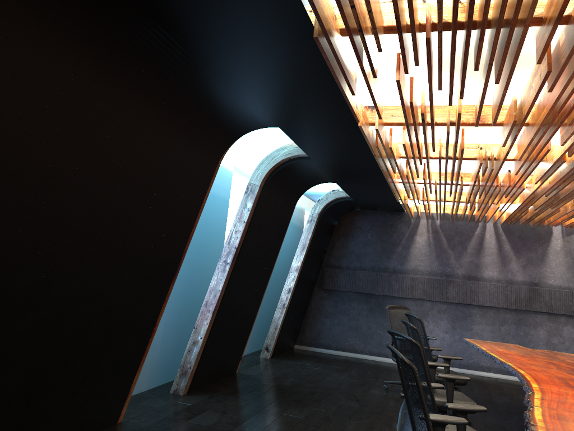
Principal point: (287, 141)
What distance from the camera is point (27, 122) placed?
2930 millimetres

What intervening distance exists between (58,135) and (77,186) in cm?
44

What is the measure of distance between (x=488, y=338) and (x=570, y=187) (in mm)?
4690

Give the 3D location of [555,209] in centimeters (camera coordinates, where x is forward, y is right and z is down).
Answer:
(772, 421, 107)

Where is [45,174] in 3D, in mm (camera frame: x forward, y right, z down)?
(3157, -1553, 209)

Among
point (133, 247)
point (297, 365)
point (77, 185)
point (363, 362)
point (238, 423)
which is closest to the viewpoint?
point (77, 185)

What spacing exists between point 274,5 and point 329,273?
884 centimetres

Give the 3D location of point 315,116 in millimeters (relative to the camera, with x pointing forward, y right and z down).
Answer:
(4654, 268, -239)

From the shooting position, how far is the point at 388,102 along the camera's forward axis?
18.5 feet

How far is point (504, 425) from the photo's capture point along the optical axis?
20.0 feet

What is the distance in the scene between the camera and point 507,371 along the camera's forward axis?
9.36 metres

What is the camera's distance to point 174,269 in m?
4.99

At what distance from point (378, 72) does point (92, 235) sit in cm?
296

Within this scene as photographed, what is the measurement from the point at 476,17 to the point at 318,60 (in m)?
1.07

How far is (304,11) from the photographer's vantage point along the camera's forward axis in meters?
2.82

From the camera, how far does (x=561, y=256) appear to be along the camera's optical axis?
962 centimetres

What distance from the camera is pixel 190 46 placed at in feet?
11.2

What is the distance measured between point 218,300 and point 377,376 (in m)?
3.81

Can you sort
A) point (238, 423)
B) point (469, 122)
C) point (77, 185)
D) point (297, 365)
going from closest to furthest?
point (77, 185) → point (469, 122) → point (238, 423) → point (297, 365)

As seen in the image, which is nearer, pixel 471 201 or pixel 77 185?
pixel 77 185

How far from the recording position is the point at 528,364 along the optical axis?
5702mm

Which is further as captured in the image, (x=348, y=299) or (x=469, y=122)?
(x=348, y=299)

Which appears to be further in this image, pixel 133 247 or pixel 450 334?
pixel 450 334
